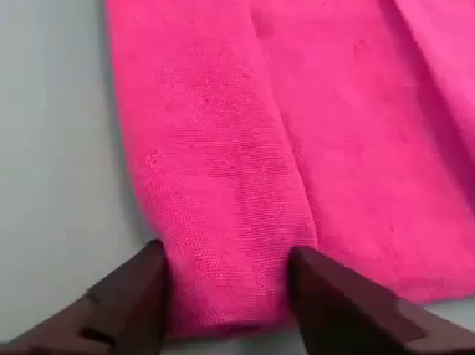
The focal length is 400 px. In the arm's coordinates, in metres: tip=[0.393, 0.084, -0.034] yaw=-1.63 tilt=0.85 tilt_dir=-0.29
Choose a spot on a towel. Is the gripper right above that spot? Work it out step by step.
Towel: at (350, 99)
Going straight down, the gripper lands at: (229, 262)
Error right in the image ~ 0.042 m
Error up in the image ~ 0.057 m
Image right, in the arm's axes = (cos(yaw), sin(yaw)) = (cos(-1.63), sin(-1.63)) = (-0.059, -0.998)
Image up, in the arm's axes = (-sin(yaw), cos(yaw)) = (0.998, -0.059)
Move = error right * image right + error up * image up = 0.042 * (-0.059, -0.998) + 0.057 * (0.998, -0.059) = (0.054, -0.045) m
New position = tip + move = (0.393, 0.084) + (0.054, -0.045) = (0.447, 0.039) m
Distance to move = sqrt(0.054**2 + (-0.045)**2) = 0.070 m
Lined up (within 0.02 m)? 0.070 >= 0.02, so no
